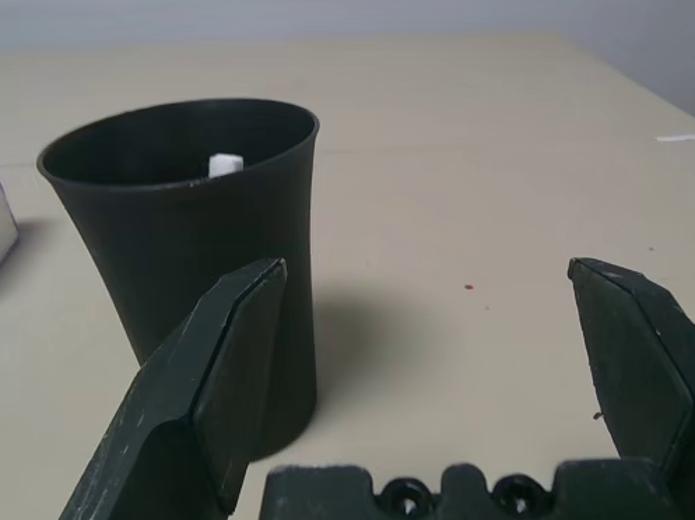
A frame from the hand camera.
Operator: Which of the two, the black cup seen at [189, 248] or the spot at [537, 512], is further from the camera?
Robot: the black cup seen at [189, 248]
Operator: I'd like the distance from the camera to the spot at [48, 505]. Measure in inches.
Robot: 7.8 inches
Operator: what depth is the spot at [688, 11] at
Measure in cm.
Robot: 113.3 centimetres
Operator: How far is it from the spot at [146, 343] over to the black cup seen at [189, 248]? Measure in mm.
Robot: 47 millimetres
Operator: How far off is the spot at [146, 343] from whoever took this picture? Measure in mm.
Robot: 180 millimetres
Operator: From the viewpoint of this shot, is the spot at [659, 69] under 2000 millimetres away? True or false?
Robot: true
